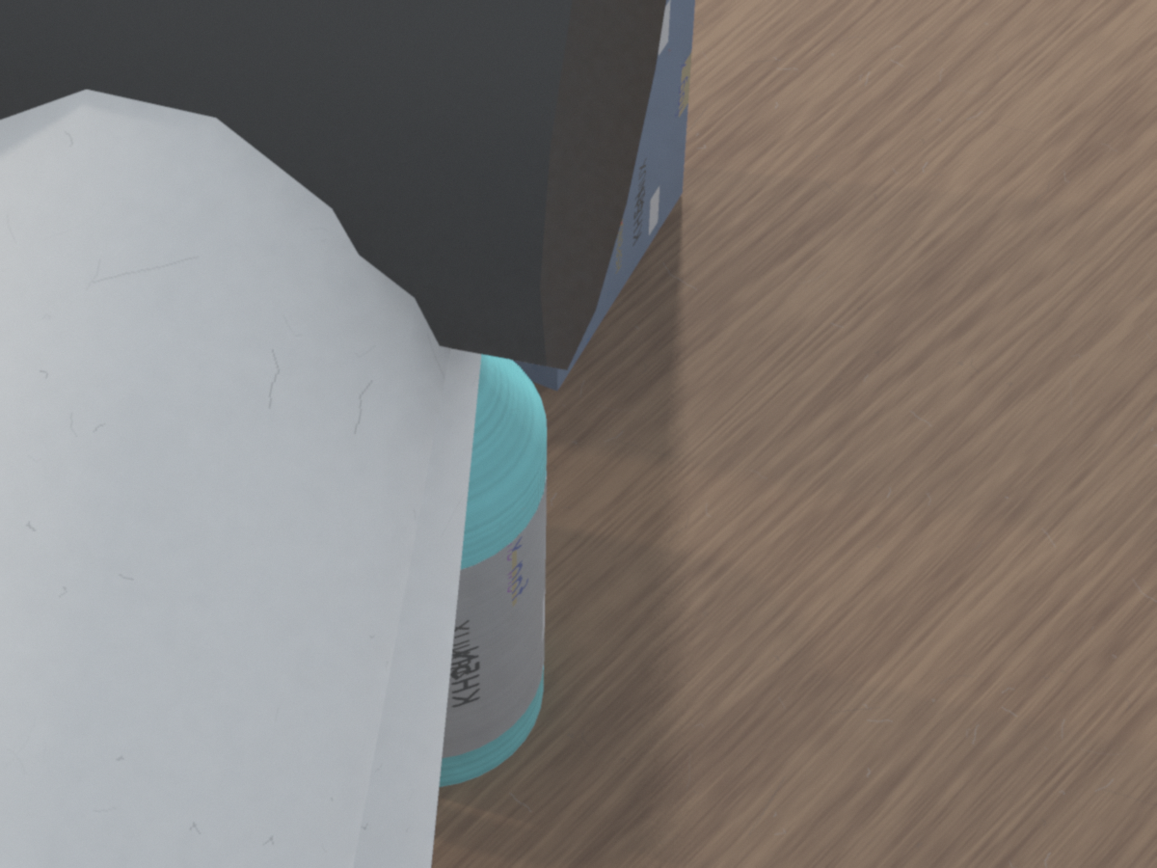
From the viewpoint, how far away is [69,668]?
38.2 centimetres

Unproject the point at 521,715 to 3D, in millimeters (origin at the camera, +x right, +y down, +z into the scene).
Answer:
(-16, 77, 807)

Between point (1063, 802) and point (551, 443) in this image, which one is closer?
point (1063, 802)

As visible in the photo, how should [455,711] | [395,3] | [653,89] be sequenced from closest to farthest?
[395,3] < [455,711] < [653,89]

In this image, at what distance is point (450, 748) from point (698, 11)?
1.029ft

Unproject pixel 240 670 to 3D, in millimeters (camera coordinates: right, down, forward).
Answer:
(-45, 31, 388)

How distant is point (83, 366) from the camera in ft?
1.272

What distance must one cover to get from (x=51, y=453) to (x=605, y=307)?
0.531m

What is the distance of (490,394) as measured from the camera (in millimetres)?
715

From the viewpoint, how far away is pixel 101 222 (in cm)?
39.1

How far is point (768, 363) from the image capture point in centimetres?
90.4

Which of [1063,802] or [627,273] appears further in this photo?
[627,273]

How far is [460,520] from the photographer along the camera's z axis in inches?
18.74

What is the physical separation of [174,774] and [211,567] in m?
0.028

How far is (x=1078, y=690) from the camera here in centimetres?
83.3

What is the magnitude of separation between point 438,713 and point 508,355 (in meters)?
0.095

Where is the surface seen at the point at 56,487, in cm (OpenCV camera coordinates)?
(-6.8, 0.7, 38.5)

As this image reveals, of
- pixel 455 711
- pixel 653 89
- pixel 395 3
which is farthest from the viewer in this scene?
pixel 653 89

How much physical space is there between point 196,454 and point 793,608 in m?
0.477

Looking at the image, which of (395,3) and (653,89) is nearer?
(395,3)

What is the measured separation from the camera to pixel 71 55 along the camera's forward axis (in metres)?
0.391

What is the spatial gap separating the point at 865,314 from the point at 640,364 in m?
0.073

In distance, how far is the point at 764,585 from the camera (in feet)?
2.800
